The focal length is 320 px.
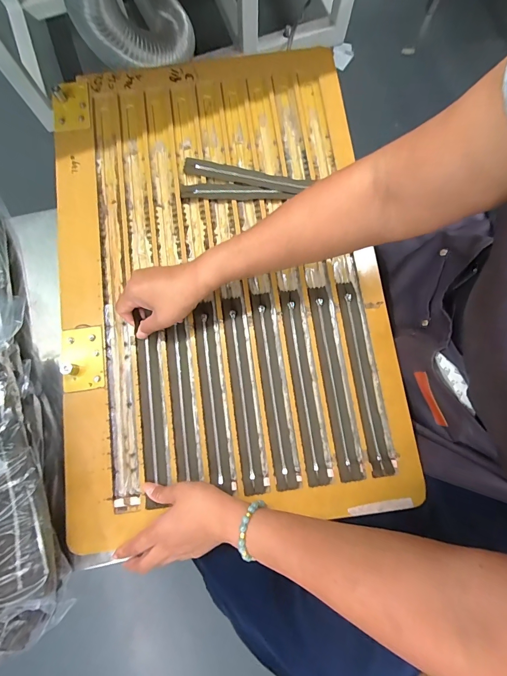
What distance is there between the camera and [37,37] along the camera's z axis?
1160mm

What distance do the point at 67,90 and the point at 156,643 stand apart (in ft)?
5.11

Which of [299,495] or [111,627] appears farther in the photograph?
[111,627]

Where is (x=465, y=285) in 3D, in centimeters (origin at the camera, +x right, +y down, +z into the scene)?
(26.5, -6.6, 40.1)

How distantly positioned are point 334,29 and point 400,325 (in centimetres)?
122.9

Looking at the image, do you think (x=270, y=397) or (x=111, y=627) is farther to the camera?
(x=111, y=627)

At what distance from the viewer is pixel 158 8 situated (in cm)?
93.1

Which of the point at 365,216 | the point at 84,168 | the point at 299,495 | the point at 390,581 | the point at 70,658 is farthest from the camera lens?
the point at 70,658

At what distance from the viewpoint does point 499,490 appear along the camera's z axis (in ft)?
1.17

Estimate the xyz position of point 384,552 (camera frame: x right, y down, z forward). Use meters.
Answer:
(0.111, 0.182, 0.274)

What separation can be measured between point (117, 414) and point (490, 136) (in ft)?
1.54

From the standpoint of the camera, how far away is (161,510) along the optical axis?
0.40m

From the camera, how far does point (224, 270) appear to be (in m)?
0.37

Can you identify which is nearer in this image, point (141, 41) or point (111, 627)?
point (141, 41)

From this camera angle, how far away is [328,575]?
0.28 meters

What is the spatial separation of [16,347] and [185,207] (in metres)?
0.31

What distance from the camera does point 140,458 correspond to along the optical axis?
417 millimetres

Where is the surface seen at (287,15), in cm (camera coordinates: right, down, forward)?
(13.7, -128.0, 127.6)

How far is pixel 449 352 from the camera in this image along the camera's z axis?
36.2 centimetres

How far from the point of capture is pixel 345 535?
0.30 m

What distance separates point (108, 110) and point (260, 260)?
395 mm

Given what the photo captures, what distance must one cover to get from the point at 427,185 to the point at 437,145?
0.03m

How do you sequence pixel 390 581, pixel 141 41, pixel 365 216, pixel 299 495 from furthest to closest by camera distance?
pixel 141 41 > pixel 299 495 > pixel 365 216 > pixel 390 581
